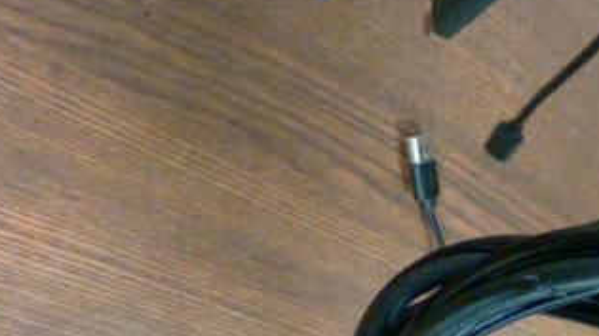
estimated 3D distance, the point at <69, 217> to the point at <124, 331>: 4.8 cm
the point at <124, 331> depth value: 24.1 cm
the point at <69, 217>/the point at <385, 243> closer to camera: the point at <69, 217>
